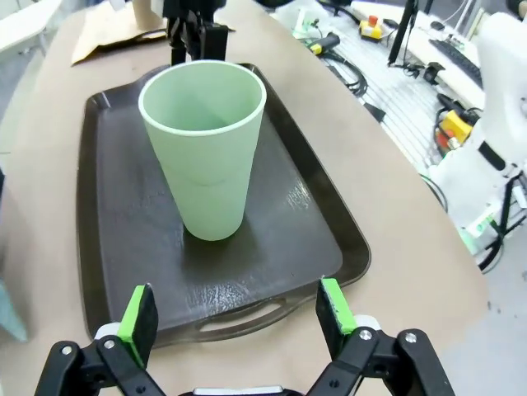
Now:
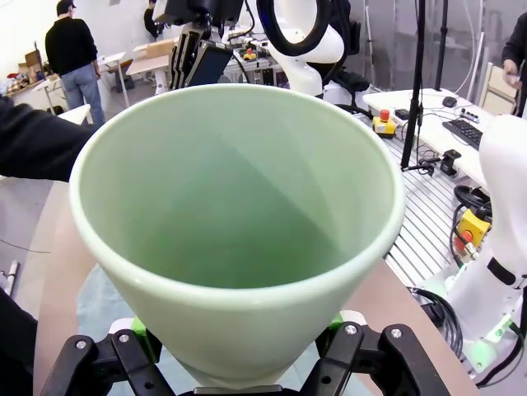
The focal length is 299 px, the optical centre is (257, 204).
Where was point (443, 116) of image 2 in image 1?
[430, 35]
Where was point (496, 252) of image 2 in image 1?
[488, 135]
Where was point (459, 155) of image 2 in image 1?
[443, 68]
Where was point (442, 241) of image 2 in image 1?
[424, 135]
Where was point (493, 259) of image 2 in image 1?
[484, 143]
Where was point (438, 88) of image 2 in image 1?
[427, 12]
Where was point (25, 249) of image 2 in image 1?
out of view
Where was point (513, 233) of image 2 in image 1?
[506, 117]
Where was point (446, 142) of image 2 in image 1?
[431, 55]
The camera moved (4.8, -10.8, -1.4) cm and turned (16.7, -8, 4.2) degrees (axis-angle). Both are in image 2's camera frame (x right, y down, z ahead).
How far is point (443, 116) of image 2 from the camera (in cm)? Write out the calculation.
In image 1: (430, 35)
Lens distortion: too large to triangulate
Estimated depth: about 104.7 cm
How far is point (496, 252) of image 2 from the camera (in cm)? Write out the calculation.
In image 1: (488, 135)
Lens distortion: too large to triangulate
Estimated depth: about 35.1 cm
